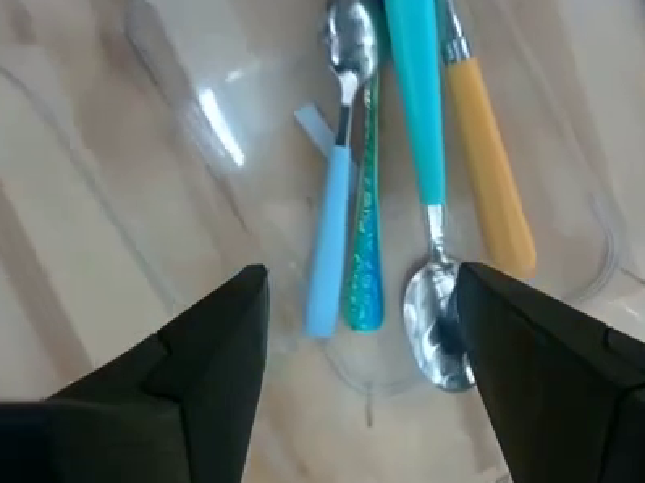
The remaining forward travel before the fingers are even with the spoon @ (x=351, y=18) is 133 mm.
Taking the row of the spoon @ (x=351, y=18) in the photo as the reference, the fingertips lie below it.
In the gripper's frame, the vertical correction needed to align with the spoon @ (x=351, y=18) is 51 mm up.
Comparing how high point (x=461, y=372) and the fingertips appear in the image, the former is lower.
